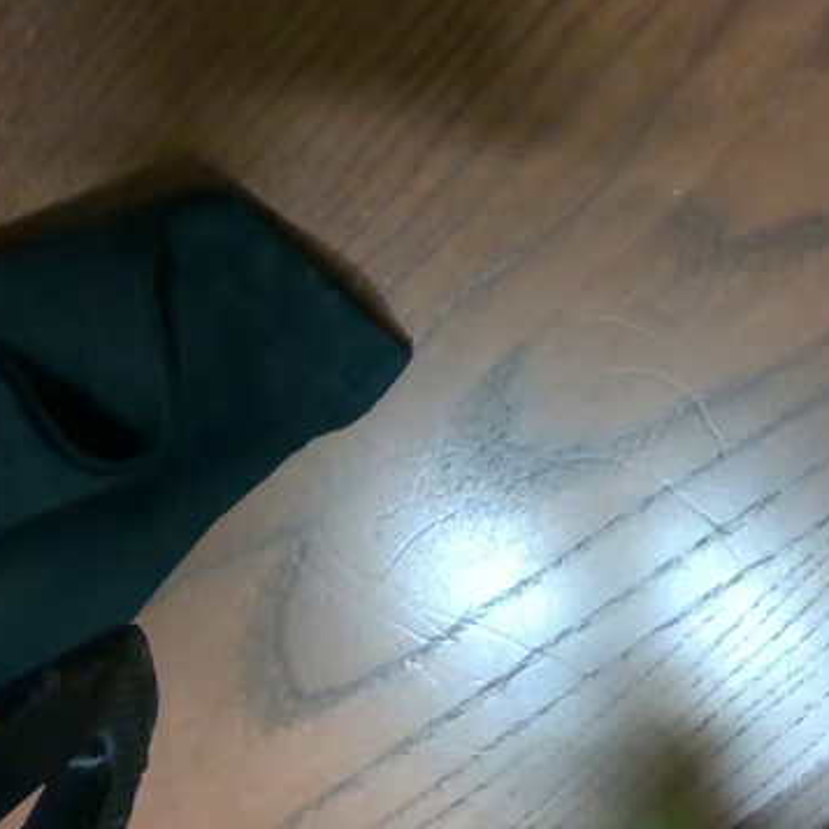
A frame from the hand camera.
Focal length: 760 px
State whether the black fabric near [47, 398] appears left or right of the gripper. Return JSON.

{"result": "left"}

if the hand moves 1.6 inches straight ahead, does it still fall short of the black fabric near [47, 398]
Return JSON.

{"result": true}

